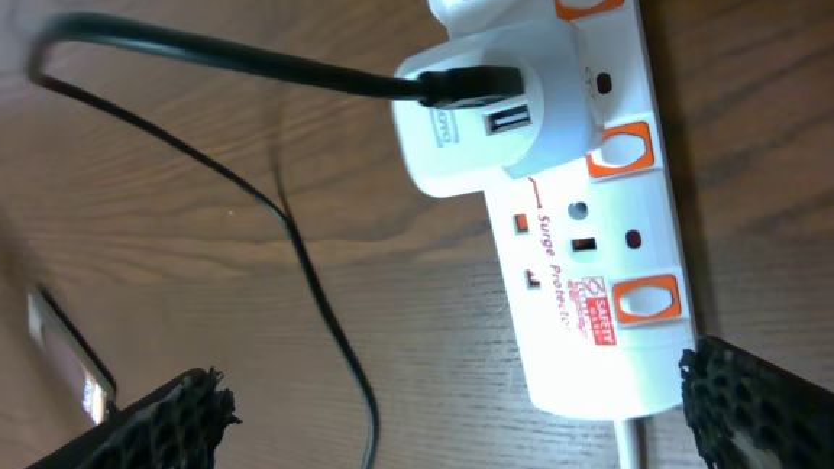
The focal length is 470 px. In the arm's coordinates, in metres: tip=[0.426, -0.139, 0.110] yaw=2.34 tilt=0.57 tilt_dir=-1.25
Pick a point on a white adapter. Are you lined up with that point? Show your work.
White adapter: at (477, 148)
Going straight down, the gripper lands at: (562, 273)
Gap right in the image ≈ -0.021 m
Gap up in the image ≈ 0.046 m
Image right, in the arm's axes = (cos(yaw), sin(yaw)) = (cos(2.34), sin(2.34)) = (-0.696, 0.718)
Image up, in the arm's axes = (-sin(yaw), cos(yaw)) = (-0.718, -0.696)
Move = gap right · image right + gap up · image up = -0.021 · (-0.696, 0.718) + 0.046 · (-0.718, -0.696) = (-0.018, -0.047) m
New position = tip + move = (0.426, -0.139) + (-0.018, -0.047) = (0.408, -0.186) m
Length of the move = √((-0.018)² + (-0.047)²) = 0.050 m
Lined up (within 0.02 m)? 0.050 ≥ 0.02, so no
